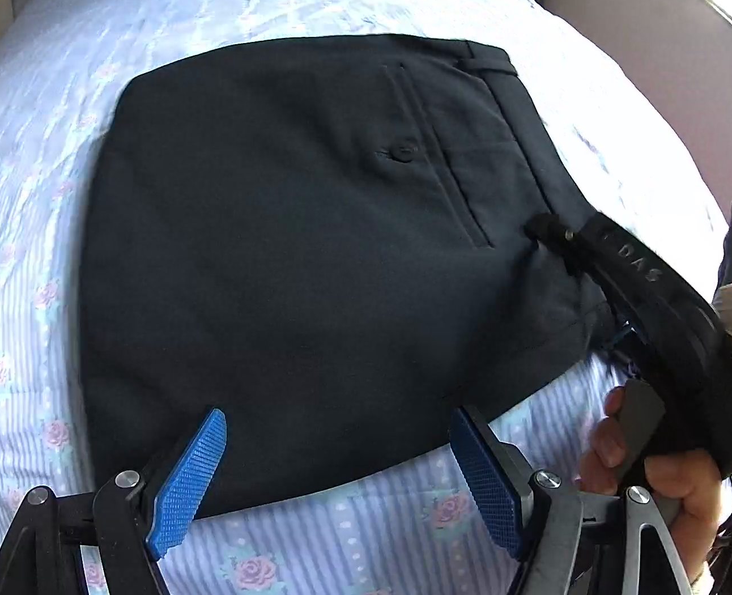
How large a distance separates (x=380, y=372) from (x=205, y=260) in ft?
0.30

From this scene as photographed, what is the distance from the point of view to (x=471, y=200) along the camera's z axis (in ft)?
0.61

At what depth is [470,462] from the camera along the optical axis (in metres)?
0.10

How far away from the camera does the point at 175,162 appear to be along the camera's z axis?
0.16 metres

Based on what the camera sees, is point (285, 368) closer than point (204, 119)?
Yes

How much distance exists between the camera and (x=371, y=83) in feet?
0.64

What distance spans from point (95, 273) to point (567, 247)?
0.24 meters

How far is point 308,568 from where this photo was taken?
0.12 metres

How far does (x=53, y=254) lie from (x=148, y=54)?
0.26 meters

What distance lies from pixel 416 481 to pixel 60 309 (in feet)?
0.70

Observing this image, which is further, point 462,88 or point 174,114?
point 462,88

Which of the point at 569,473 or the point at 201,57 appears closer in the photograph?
the point at 569,473

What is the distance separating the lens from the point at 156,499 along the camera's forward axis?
0.06m

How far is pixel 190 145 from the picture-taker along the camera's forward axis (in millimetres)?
164

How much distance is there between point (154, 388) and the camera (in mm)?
123

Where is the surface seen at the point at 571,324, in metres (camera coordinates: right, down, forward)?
(0.115, 0.014, 0.170)

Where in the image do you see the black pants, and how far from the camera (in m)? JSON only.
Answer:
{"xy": [297, 251], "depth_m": 0.155}

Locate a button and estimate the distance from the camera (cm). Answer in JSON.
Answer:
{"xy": [403, 152], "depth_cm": 18.5}

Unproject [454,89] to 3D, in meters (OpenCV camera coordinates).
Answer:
(0.064, -0.145, 0.207)

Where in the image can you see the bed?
(2, 251)
